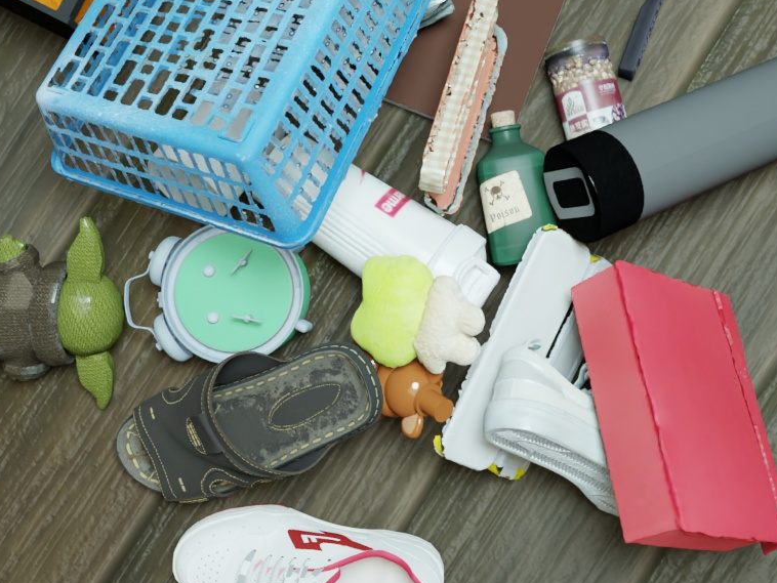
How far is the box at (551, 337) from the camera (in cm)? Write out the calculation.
Opposite edges: (587, 247), (479, 471)
Physical size parallel to the image plane ≈ 21.0 cm
Apparent size = √((587 − 479)² + (471 − 247)²) = 249 px
Focal length ≈ 940 px
Depth = focal length × physical size / apparent size = 940 × 21.0 / 249 = 79.3 cm
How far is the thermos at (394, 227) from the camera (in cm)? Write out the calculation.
Opposite edges: (329, 205), (491, 293)
Physical size parallel to the image plane ≈ 15.8 cm
Apparent size = √((491 − 329)² + (293 − 205)²) = 184 px
Depth = focal length × physical size / apparent size = 940 × 15.8 / 184 = 80.7 cm
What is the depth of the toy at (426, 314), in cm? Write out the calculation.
Opposite edges: (351, 321), (485, 321)
Physical size parallel to the image plane ≈ 10.5 cm
Apparent size = 485 − 351 = 134 px
Depth = focal length × physical size / apparent size = 940 × 10.5 / 134 = 73.7 cm
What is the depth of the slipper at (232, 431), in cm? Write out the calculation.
Opposite edges: (119, 458), (378, 381)
Physical size parallel to the image plane ≈ 22.5 cm
Apparent size = √((378 − 119)² + (458 − 381)²) = 270 px
Depth = focal length × physical size / apparent size = 940 × 22.5 / 270 = 78.3 cm
